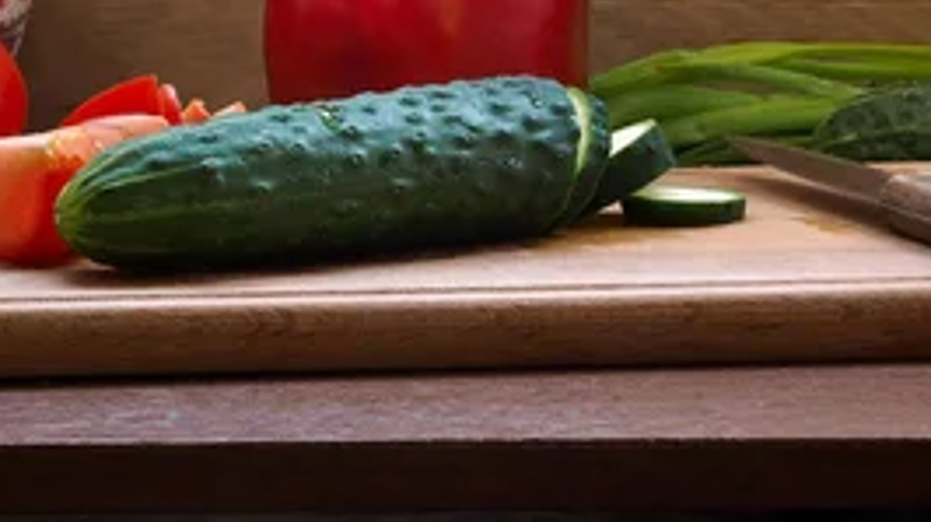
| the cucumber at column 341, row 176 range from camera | 110.1 cm |
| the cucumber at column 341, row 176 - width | 3.8 cm |
